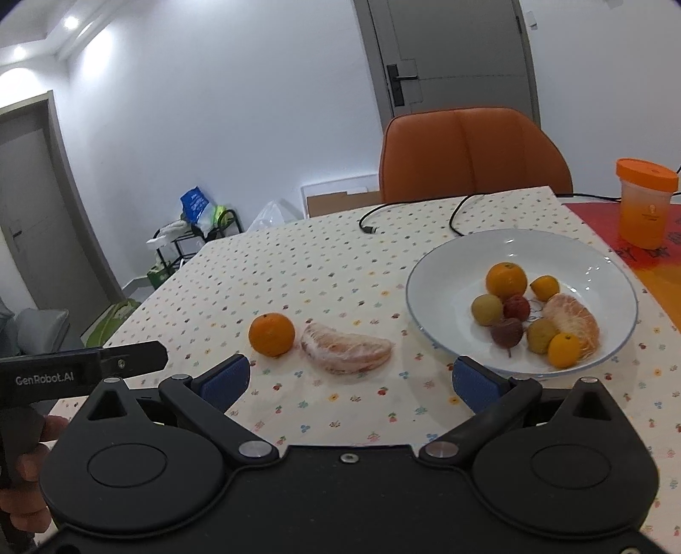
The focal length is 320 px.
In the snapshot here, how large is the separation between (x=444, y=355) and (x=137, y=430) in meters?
0.230

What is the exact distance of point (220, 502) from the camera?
40 mm

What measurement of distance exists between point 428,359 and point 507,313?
0.254 feet

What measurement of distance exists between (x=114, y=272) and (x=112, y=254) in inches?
6.50

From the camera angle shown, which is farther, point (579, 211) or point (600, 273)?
point (579, 211)

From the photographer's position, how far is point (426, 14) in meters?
1.168

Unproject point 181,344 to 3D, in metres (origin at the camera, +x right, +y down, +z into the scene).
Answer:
(-0.199, 0.074, 0.333)

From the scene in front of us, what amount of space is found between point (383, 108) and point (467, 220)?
1322mm

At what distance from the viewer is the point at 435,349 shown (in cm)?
25.3

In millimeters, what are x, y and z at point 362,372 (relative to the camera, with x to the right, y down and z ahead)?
(10, 71, 245)

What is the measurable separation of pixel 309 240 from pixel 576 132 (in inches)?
51.78

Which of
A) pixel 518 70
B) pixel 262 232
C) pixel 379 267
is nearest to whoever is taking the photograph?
pixel 379 267

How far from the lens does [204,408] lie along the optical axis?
69 millimetres

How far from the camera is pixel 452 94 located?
138.5 cm

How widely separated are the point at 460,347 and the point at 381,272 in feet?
0.518

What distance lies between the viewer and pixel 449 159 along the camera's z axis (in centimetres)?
65.8

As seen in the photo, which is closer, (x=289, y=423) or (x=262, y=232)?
(x=289, y=423)

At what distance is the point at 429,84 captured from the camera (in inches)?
54.32

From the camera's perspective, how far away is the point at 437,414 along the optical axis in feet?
0.652

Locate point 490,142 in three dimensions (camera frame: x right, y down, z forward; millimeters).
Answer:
(334, -331, 650)

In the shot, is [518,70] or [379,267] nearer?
[379,267]

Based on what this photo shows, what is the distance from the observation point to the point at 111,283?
7.071ft

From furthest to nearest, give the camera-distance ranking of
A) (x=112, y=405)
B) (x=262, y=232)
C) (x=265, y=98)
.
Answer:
(x=265, y=98) > (x=262, y=232) > (x=112, y=405)
